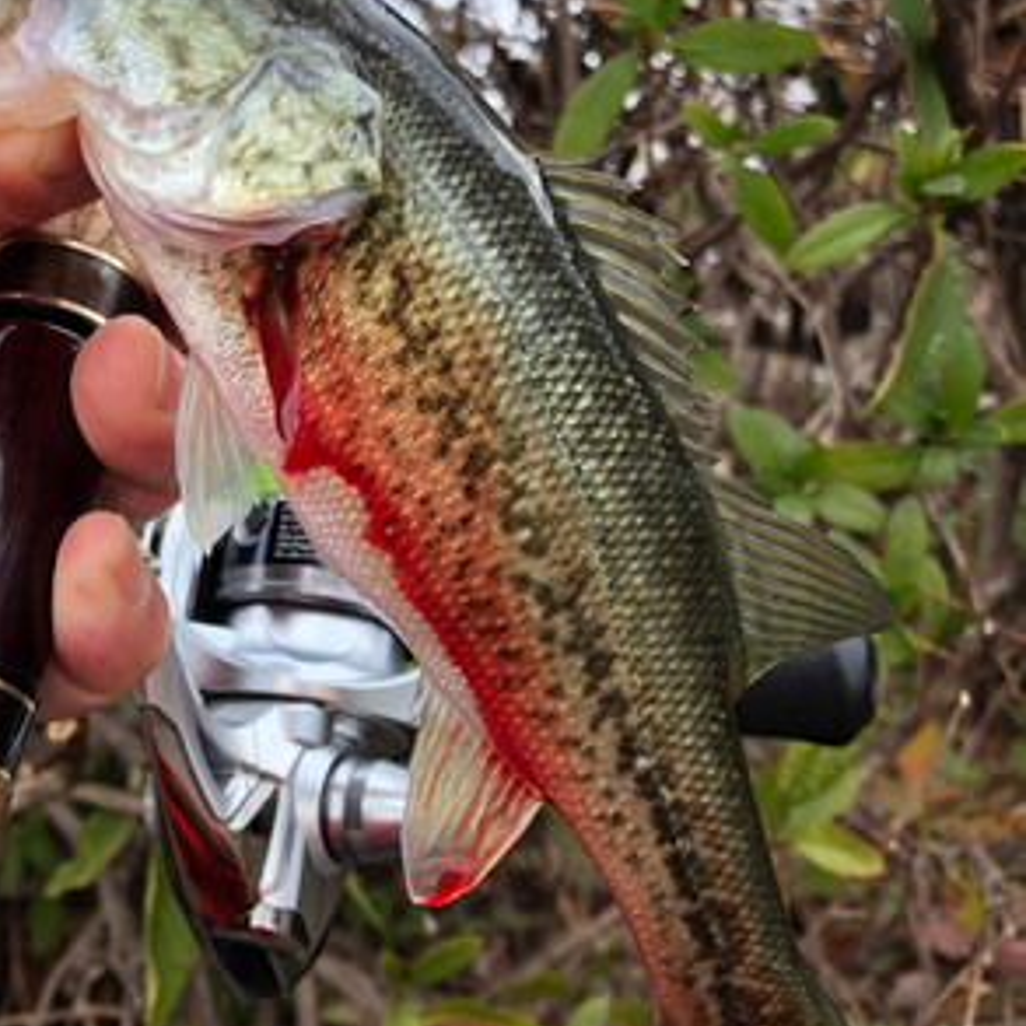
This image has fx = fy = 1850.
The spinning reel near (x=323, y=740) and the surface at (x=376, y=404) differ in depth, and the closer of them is the surface at (x=376, y=404).
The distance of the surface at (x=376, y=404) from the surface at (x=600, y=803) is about 2 inches.
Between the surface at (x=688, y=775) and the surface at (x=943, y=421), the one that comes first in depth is the surface at (x=688, y=775).
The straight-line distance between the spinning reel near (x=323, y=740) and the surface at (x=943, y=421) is 6 inches.
